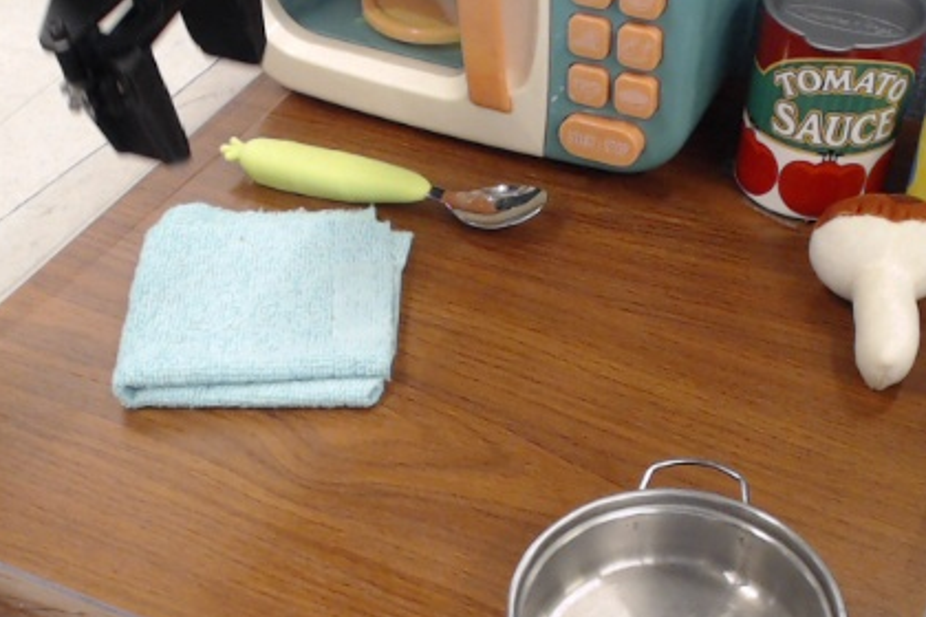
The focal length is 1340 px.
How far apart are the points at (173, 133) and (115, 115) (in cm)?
2.1
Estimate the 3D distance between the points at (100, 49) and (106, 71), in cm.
0.7
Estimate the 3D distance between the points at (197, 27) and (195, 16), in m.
0.005
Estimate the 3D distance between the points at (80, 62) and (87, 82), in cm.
0.7
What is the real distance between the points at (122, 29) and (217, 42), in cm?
6.2
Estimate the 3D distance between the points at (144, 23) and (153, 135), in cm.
3.6
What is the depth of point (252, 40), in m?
0.489
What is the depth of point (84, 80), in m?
0.423
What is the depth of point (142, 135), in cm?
46.0
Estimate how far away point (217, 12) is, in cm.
48.3
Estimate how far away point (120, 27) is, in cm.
43.9
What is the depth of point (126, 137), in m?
0.465
